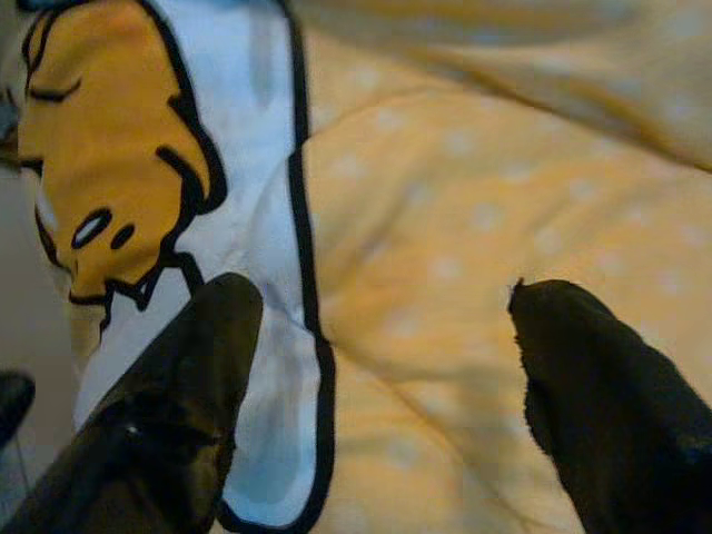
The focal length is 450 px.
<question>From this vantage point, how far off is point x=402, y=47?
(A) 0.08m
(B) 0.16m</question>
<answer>(B)</answer>
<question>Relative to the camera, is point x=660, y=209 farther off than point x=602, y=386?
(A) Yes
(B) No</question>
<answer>(A)</answer>
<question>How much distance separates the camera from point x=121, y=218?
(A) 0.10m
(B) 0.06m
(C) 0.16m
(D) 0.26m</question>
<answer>(C)</answer>
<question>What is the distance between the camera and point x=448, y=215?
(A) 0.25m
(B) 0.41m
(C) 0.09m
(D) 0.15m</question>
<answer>(D)</answer>
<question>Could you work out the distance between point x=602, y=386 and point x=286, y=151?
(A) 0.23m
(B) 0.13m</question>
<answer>(B)</answer>
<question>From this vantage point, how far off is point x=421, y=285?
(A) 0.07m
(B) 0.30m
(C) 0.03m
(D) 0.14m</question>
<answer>(D)</answer>
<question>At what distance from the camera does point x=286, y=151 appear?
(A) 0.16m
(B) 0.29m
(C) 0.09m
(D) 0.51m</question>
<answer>(A)</answer>
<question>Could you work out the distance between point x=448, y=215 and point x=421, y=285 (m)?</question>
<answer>0.03m</answer>
